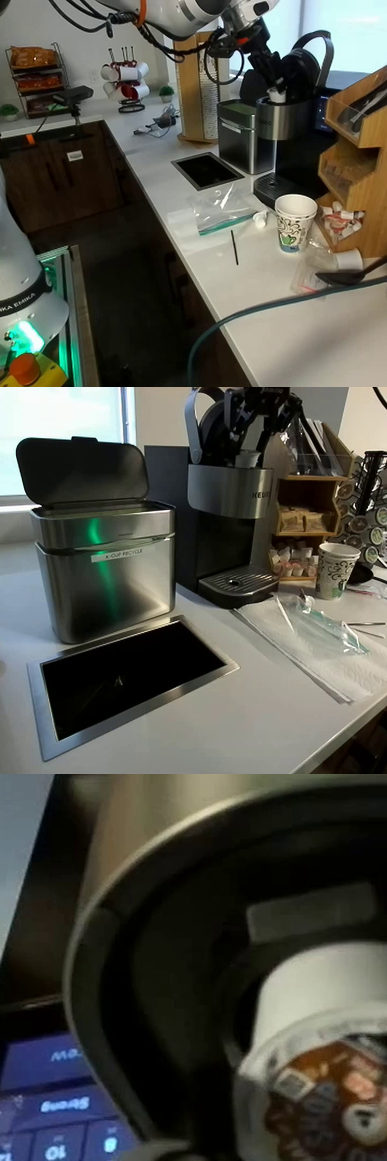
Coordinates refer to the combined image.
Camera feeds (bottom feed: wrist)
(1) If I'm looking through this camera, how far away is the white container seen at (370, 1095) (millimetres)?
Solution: 157 mm
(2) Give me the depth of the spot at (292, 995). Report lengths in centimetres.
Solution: 15.8 cm
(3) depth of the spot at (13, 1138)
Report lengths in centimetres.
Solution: 28.3 cm
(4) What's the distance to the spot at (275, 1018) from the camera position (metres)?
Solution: 0.156 m
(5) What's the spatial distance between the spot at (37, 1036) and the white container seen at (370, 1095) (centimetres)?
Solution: 17.8 cm
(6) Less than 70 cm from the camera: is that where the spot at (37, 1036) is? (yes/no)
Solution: Yes
